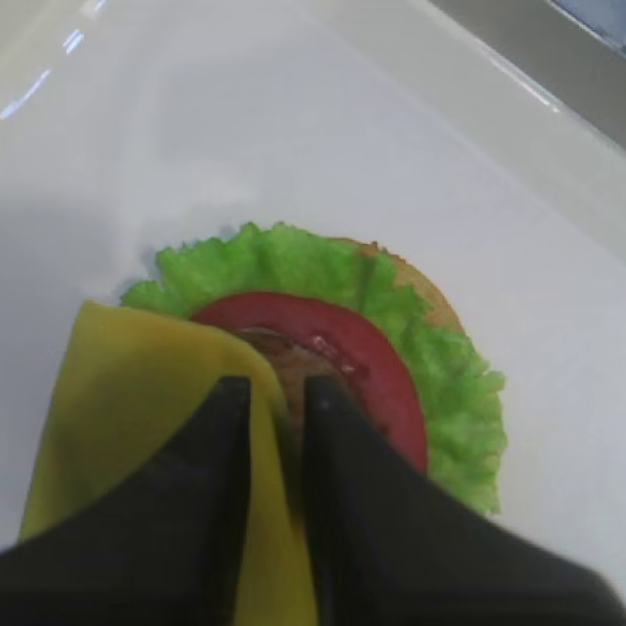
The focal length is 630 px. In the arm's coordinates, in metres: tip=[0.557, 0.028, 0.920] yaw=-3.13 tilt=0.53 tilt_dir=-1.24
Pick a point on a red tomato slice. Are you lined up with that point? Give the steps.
Red tomato slice: pixel (372, 357)
Going straight down, the gripper lands at: (319, 403)
Gap right in the picture ≈ 0.017 m
Gap up in the picture ≈ 0.014 m
Picture right, in the arm's axes = (cos(yaw), sin(yaw)) = (cos(-3.13), sin(-3.13)) = (-1.000, -0.012)
Picture up, in the arm's axes = (-sin(yaw), cos(yaw)) = (0.012, -1.000)
Move = gap right × picture right + gap up × picture up = 0.017 × (-1.000, -0.012) + 0.014 × (0.012, -1.000) = (-0.017, -0.014) m
Target = tip + move = (0.557, 0.028) + (-0.017, -0.014) = (0.540, 0.014) m
Distance to move = √((-0.017)² + (-0.014)²) = 0.022 m
Lined up (within 0.02 m)? 0.022 ≥ 0.02, so no
